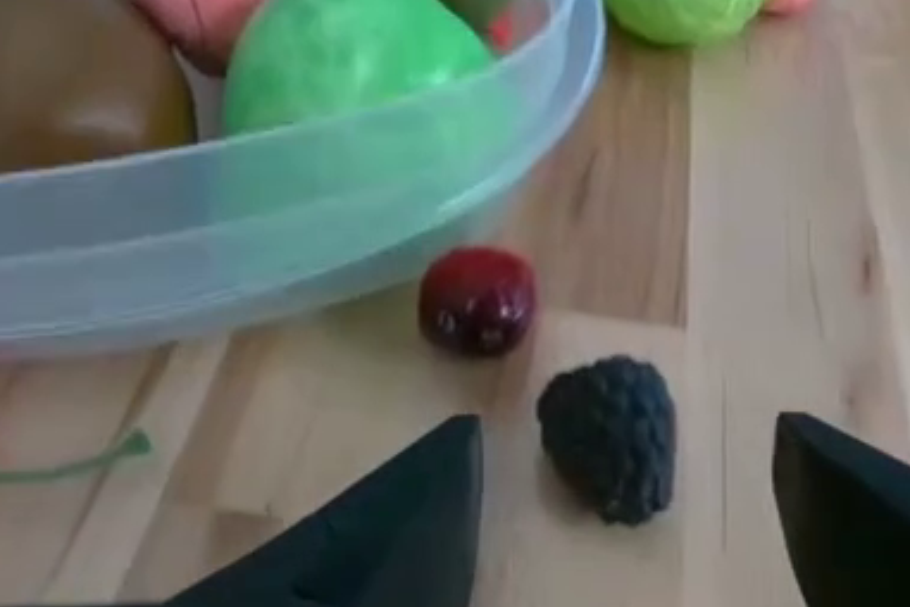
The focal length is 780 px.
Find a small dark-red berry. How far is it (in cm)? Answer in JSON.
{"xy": [480, 301], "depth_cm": 13.9}
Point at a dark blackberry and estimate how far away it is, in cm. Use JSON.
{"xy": [608, 436], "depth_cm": 12.4}
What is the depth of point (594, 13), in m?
0.147
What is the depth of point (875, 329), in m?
0.161
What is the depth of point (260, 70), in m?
0.123
